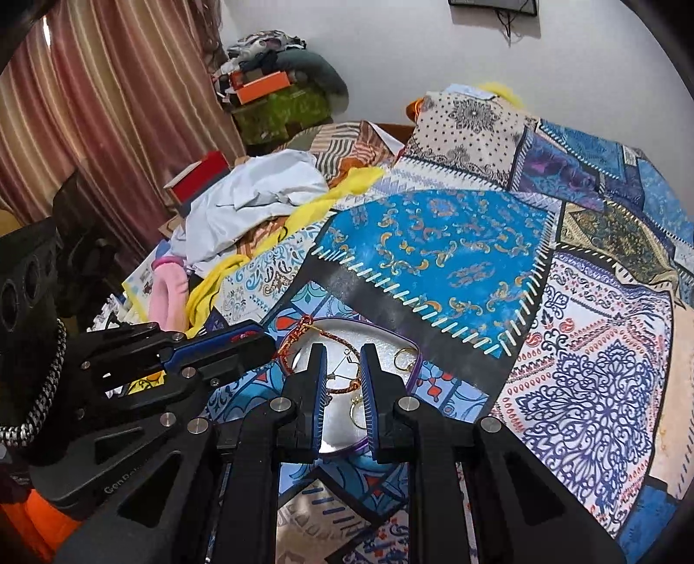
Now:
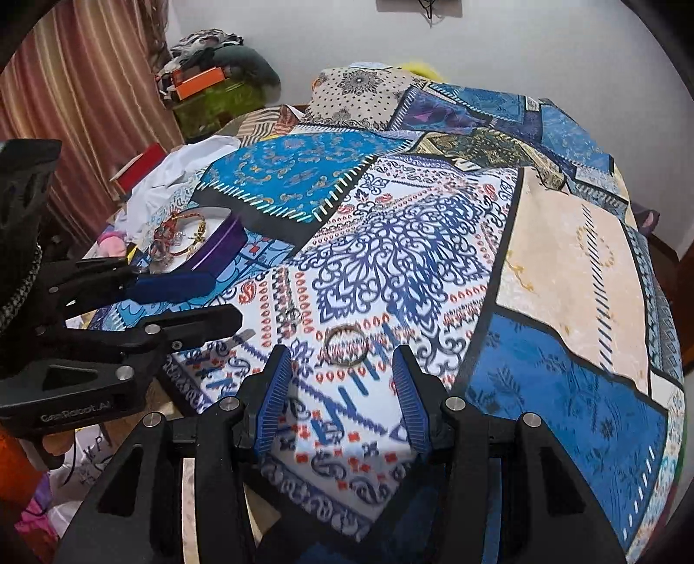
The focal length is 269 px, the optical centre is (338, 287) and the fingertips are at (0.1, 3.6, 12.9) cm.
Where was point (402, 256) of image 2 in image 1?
[614, 449]
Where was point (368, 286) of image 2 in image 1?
[587, 483]
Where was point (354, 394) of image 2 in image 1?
out of view
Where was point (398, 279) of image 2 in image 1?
[608, 474]
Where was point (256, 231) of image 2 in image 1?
[430, 360]
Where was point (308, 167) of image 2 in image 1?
[477, 258]
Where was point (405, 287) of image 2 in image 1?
[611, 480]
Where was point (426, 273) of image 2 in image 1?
[623, 462]
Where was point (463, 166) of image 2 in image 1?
[621, 277]
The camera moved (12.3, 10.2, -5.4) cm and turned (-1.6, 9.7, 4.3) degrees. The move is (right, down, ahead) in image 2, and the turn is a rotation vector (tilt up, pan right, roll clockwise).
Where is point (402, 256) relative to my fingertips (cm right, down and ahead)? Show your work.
Match in image 1: (614, 449)
Lens distortion: too large to triangulate
Depth by eye: about 15.4 cm
Right of the camera = (x - centre x) * depth / focal length = (402 - 338) * 15.4 / 269 = 3.7 cm
Down from the camera = (y - centre y) * depth / focal length = (256 - 287) * 15.4 / 269 = -1.8 cm
Offset = (right, down, depth) - fingertips = (3.7, -1.8, 15.4) - (0.1, 3.6, 12.9) = (3.6, -5.4, 2.5) cm
Between the fingers? no
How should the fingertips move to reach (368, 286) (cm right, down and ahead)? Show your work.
Match in image 1: (587, 483)
Lens distortion: too large to triangulate
Depth by eye: about 14.9 cm
Right of the camera = (x - centre x) * depth / focal length = (368 - 338) * 14.9 / 269 = 1.7 cm
Down from the camera = (y - centre y) * depth / focal length = (286 - 287) * 14.9 / 269 = -0.1 cm
Offset = (right, down, depth) - fingertips = (1.7, -0.1, 14.9) - (0.1, 3.6, 12.9) = (1.6, -3.7, 2.0) cm
Between the fingers? no
